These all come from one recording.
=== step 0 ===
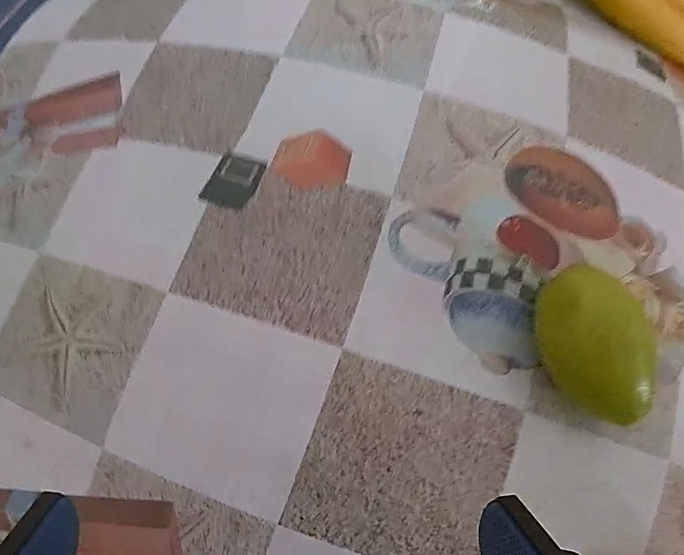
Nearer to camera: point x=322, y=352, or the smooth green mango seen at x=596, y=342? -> The smooth green mango seen at x=596, y=342.
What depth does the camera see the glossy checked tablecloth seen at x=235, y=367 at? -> Approx. 15.7cm.
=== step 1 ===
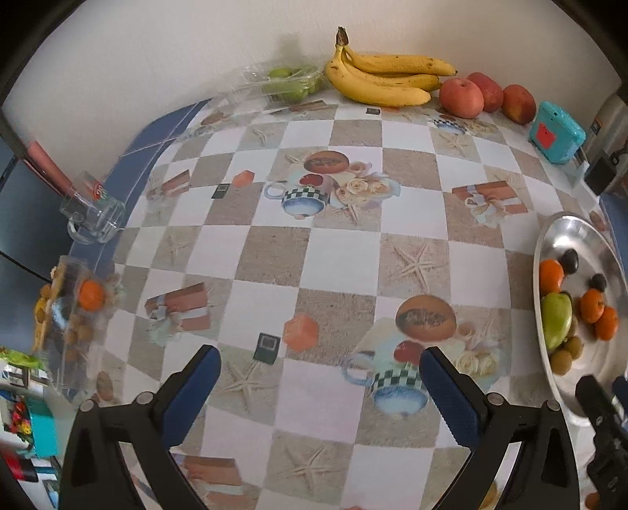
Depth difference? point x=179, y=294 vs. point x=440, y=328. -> Approx. 5.2cm.
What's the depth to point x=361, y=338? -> Approx. 18.4cm.
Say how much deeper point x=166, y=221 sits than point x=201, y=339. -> Approx. 6.8cm.
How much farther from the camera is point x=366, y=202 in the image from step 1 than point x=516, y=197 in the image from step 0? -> 4.7cm.
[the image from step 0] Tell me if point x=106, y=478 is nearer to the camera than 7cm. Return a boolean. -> False
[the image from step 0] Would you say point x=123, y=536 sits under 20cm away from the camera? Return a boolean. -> True
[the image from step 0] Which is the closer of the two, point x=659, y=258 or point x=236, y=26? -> Point x=659, y=258.
